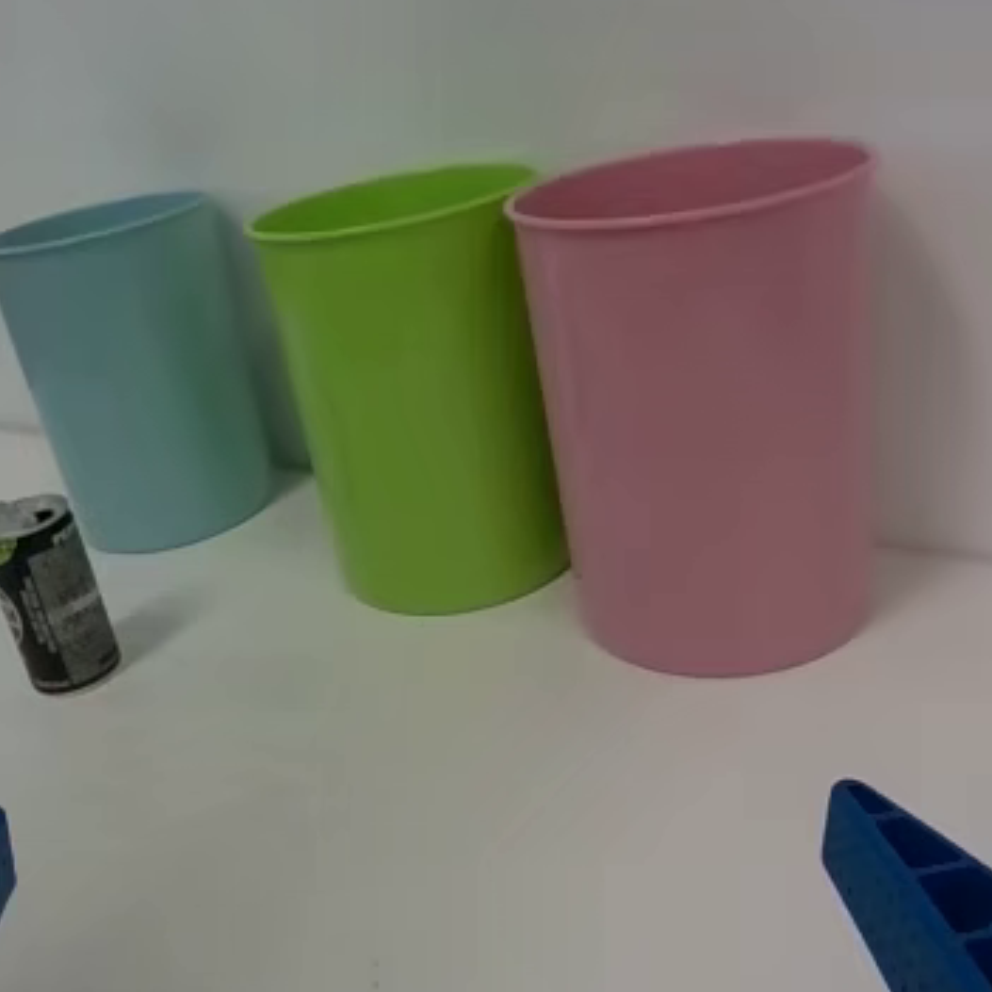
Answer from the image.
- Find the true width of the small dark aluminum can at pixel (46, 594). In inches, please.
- About 2.0 inches
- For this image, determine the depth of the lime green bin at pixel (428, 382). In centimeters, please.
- About 53.7 centimeters
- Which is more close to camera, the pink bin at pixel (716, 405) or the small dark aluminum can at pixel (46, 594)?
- The pink bin
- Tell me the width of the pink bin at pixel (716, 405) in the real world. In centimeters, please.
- About 13.7 centimeters
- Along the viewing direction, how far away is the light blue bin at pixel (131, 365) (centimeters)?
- About 69.6 centimeters
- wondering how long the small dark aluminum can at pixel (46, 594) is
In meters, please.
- About 0.109 meters
